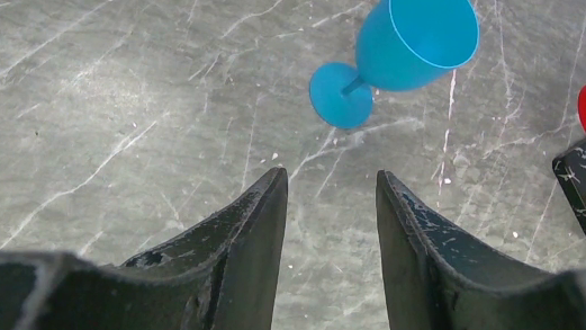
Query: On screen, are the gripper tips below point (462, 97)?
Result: Yes
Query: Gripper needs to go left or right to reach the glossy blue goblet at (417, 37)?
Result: Right
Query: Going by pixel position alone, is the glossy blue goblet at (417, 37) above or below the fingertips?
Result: Above
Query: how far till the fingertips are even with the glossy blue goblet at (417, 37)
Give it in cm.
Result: Around 23.1 cm
